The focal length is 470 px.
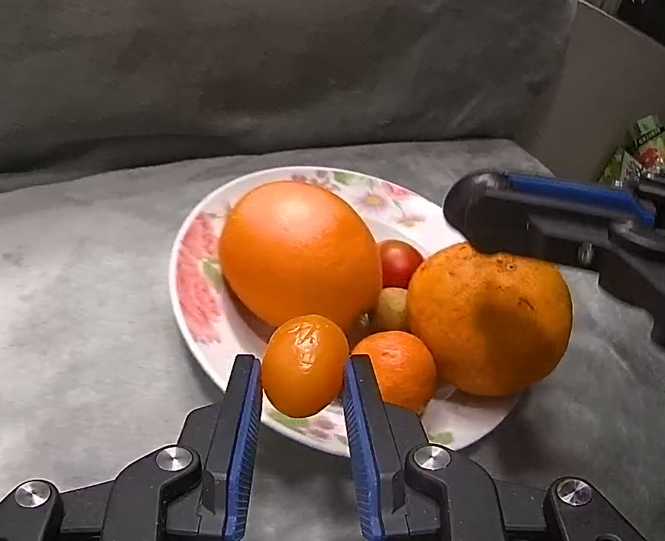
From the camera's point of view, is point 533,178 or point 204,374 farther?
point 204,374

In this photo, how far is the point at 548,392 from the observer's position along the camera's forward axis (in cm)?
23.4

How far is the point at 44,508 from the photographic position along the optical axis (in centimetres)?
6.1

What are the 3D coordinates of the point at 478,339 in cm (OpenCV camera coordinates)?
(5.5, 2.6, 17.1)

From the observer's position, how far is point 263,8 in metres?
0.25

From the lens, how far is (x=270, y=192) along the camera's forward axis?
0.651ft

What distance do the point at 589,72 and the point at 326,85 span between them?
1.282 feet

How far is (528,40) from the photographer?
1.271 feet

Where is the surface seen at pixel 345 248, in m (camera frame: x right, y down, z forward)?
(0.005, -0.009, 0.190)

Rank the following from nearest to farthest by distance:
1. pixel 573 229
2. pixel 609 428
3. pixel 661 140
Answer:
pixel 573 229 → pixel 609 428 → pixel 661 140

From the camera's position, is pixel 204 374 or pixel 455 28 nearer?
pixel 204 374

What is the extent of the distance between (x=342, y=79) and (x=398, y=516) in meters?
0.31

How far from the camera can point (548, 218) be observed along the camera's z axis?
0.408 ft

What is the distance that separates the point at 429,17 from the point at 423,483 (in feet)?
1.12

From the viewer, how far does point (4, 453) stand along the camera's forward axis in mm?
141

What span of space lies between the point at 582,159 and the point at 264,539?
2.295 ft

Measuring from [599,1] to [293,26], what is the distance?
192.8cm

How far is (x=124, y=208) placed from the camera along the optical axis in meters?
0.25

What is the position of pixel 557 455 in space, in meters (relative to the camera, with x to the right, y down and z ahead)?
(0.114, 0.094, 0.205)

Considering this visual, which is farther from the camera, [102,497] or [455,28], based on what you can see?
[455,28]

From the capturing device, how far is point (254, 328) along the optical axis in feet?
0.70

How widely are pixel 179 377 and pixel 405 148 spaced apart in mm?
280

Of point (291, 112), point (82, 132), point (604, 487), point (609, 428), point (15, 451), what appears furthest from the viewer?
point (291, 112)
